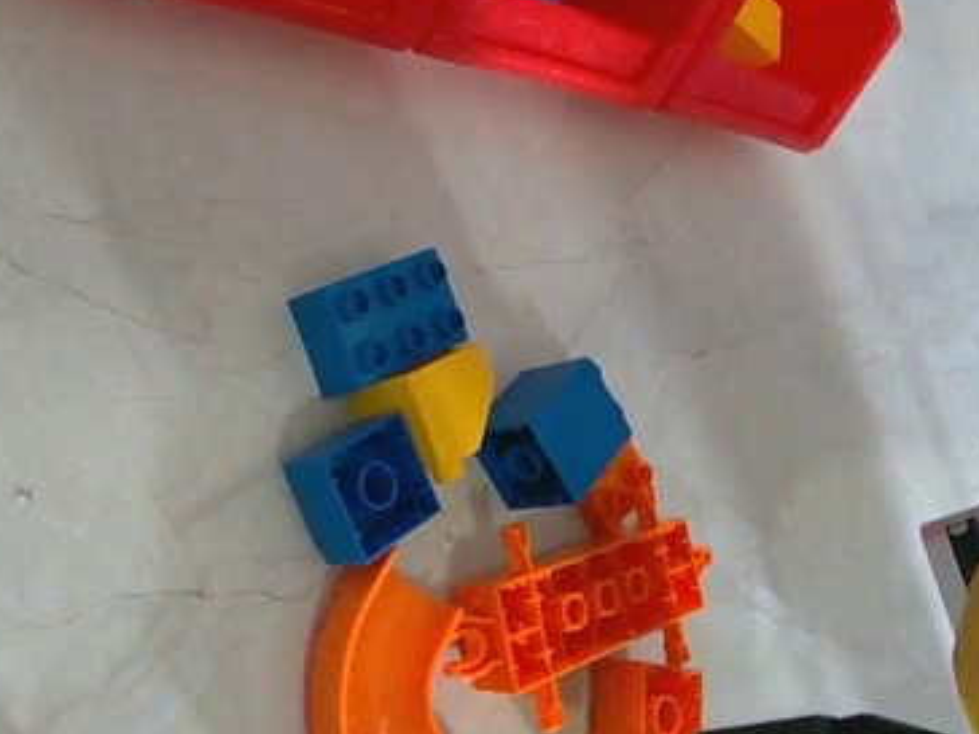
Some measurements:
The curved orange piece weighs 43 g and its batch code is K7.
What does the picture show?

Blue, yellow and orange toy building pieces lie on a pale, creased surface, with part of a red compartmented container at the top.

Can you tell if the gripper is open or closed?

No, too little of the gripper is in view to tell.

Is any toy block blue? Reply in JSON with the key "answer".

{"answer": "yes"}

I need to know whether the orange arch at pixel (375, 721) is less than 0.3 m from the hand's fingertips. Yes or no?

yes

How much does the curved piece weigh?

The curved orange piece weighs 43 g.

